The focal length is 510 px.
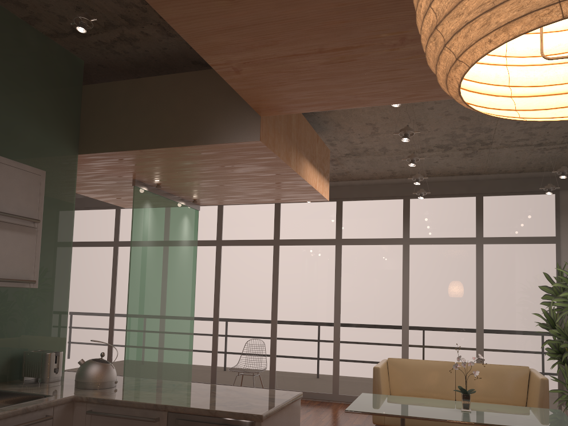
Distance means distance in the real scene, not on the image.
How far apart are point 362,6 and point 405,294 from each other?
18.6 feet

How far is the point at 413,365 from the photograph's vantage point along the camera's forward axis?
600cm

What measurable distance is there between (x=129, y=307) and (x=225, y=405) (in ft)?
7.42

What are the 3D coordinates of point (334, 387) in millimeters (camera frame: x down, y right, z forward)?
(2633, 766, 7441)

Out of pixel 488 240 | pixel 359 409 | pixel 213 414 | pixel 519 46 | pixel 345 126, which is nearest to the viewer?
pixel 519 46

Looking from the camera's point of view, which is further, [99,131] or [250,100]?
[99,131]

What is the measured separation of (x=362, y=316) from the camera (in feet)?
24.6

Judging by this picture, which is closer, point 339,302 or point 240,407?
point 240,407

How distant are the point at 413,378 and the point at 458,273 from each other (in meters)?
1.93

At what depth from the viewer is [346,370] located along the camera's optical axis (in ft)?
24.4

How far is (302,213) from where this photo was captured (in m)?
8.10

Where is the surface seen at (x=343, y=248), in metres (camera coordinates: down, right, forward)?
(0.55, 0.92, 7.79)

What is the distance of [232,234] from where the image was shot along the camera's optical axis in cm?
842

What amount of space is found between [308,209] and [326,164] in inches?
102

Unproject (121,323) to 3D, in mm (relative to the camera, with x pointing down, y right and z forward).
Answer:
(1954, -2870, 8784)

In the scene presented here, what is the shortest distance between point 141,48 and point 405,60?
2.17m

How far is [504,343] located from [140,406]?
18.6 feet

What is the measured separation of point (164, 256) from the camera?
17.5 feet

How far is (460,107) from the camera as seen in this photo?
4.97 m

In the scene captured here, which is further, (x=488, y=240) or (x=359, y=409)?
(x=488, y=240)

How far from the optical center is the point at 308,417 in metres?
6.35

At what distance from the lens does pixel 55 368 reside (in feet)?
11.1

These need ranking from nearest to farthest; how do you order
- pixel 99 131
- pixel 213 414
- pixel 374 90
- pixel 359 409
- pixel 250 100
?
pixel 213 414 < pixel 374 90 < pixel 250 100 < pixel 99 131 < pixel 359 409
